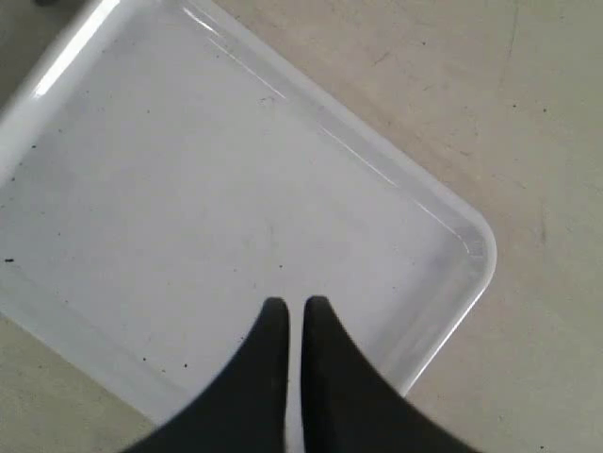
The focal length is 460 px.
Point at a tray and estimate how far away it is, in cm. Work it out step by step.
Location: (185, 179)
Edge pixels: (19, 91), (409, 388)
Apparent size = √((409 − 19)² + (388 − 91)²) = 490 px
Real size ≈ 26.2 cm
Distance = focal length × real size / apparent size = 460 × 26.2 / 490 = 24.6 cm
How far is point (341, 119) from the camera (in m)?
0.25
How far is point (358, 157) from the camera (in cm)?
25.7
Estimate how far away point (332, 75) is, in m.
0.26
